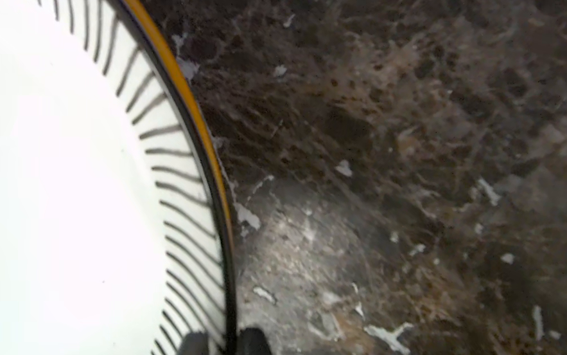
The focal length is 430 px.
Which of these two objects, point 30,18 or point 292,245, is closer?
point 30,18

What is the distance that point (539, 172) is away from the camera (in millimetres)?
130

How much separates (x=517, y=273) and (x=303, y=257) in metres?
0.061

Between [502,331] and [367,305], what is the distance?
39mm

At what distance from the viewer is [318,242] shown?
5.62 inches

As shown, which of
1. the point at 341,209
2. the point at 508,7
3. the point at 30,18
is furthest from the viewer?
the point at 341,209

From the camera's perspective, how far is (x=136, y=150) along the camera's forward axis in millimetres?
104

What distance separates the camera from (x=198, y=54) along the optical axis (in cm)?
12.6

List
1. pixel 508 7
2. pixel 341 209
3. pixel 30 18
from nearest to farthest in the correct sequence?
pixel 30 18, pixel 508 7, pixel 341 209

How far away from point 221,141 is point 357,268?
5.6 cm

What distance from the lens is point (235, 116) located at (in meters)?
0.131

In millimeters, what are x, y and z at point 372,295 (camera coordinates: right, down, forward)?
(27, 33, 147)

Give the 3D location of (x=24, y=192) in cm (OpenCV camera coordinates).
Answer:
(-7.5, 0.4, 11.7)

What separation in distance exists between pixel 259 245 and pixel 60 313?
0.208 ft

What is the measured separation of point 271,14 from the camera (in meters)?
0.120

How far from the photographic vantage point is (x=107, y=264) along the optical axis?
0.394 feet

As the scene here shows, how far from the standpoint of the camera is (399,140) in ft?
0.427

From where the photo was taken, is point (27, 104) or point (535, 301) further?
point (535, 301)

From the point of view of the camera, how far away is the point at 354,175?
0.135m

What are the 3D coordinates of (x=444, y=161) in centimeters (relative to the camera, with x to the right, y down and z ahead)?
(4.5, -0.5, 13.1)

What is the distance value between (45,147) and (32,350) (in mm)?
63

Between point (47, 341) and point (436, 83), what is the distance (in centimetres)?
13.5
